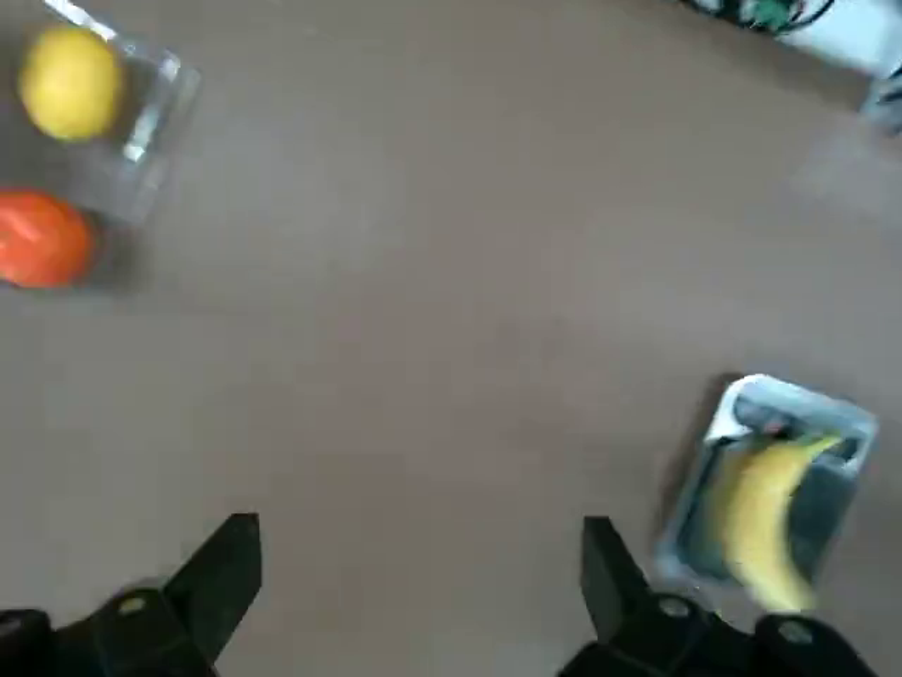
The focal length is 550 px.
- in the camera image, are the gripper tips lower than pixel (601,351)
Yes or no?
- Yes
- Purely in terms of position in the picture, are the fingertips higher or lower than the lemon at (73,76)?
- Lower
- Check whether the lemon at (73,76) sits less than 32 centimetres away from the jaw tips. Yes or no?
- No
